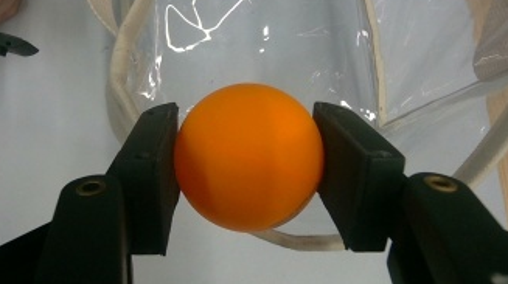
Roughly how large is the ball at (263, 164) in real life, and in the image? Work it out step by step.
Real span ≈ 4.1 cm
Endpoints: (182, 124), (314, 190)
Apparent span = sqrt((314 - 182)^2 + (190 - 124)^2) = 148 px
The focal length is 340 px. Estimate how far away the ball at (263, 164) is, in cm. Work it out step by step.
Distance = focal length * real span / apparent span = 340 * 4.1 / 148 = 9.4 cm
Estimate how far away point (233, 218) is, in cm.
9.1
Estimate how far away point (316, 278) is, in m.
0.310
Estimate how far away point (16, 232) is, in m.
0.319
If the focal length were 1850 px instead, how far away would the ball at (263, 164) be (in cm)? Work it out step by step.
Distance = focal length * real span / apparent span = 1850 * 4.1 / 148 = 51.2 cm
